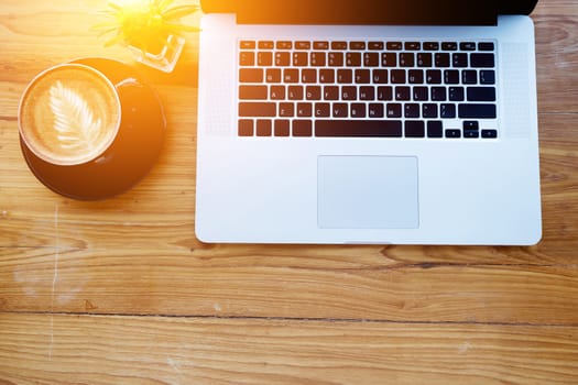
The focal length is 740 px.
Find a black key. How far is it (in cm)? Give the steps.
Location: (358, 128)
Edges: (315, 128), (401, 129)
Span in pixels = √((401 - 315)² + (129 - 128)²) = 86 px
Actual span ≈ 9.0 cm
Distance from the camera = focal length × actual span / span in pixels = 740 × 9.0 / 86 = 77.4 cm
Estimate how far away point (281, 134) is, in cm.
77.5
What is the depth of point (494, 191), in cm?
77.2
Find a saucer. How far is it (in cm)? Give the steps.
Location: (123, 147)
Edges: (71, 197), (152, 88)
Span in pixels = √((152 - 71)² + (197 - 88)²) = 136 px
Actual span ≈ 14.4 cm
Distance from the camera = focal length × actual span / span in pixels = 740 × 14.4 / 136 = 78.4 cm
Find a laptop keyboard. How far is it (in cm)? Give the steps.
Location: (368, 88)
Edges: (240, 88), (495, 90)
Span in pixels = √((495 - 240)² + (90 - 88)²) = 255 px
Actual span ≈ 26.8 cm
Distance from the camera = focal length × actual span / span in pixels = 740 × 26.8 / 255 = 77.8 cm
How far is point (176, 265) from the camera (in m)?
0.804
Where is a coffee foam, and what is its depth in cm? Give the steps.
Location: (69, 114)
Edges: (30, 149), (108, 80)
Span in pixels = √((108 - 30)² + (149 - 80)²) = 104 px
Actual span ≈ 10.5 cm
Distance from the camera = focal length × actual span / span in pixels = 740 × 10.5 / 104 = 74.7 cm
